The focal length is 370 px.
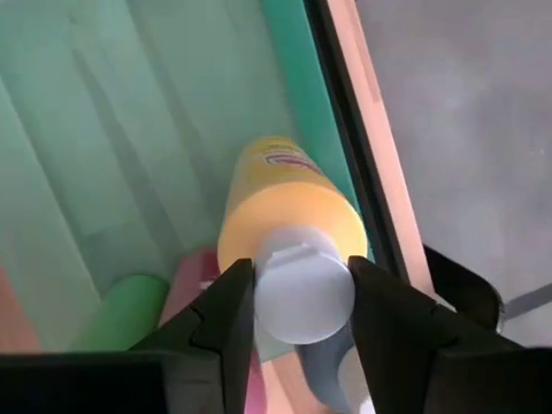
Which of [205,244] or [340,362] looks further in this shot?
[205,244]

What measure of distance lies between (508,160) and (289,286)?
1.374 meters

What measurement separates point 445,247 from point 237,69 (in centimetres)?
118.4

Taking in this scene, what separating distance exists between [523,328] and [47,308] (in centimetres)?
158.5

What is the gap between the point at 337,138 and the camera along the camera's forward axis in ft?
0.790

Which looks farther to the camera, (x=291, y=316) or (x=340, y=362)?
(x=340, y=362)

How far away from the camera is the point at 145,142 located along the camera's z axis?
245 mm

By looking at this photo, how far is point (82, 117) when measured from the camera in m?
0.237

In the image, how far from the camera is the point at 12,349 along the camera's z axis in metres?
0.257

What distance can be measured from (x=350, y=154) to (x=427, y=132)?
1.017 m

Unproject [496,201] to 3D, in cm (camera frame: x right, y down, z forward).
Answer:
(73.2, -1.7, 124.5)

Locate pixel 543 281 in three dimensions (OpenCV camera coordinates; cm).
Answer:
(95.4, 26.5, 133.5)

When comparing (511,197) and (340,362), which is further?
(511,197)

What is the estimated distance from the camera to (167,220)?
0.842 ft

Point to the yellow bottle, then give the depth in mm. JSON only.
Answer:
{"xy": [291, 207], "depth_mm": 118}

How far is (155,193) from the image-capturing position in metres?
0.252

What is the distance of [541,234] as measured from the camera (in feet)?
4.256

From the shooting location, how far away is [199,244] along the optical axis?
0.864ft
